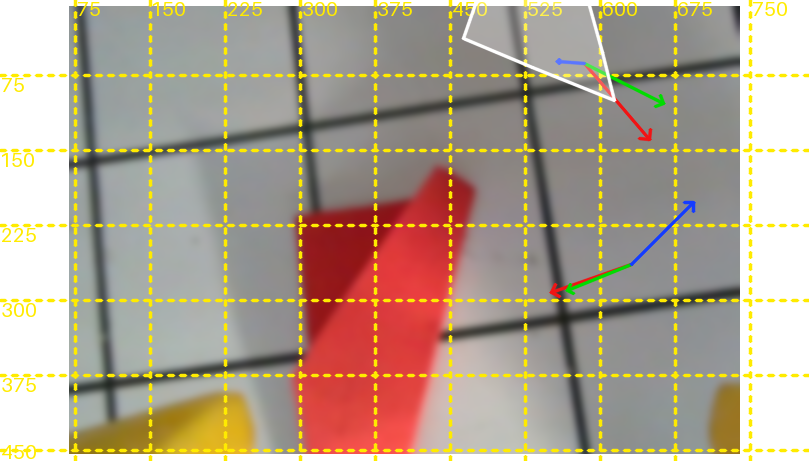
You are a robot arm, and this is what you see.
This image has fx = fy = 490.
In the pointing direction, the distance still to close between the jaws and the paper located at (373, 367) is 85 mm.
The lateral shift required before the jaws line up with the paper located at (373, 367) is 40 mm left.
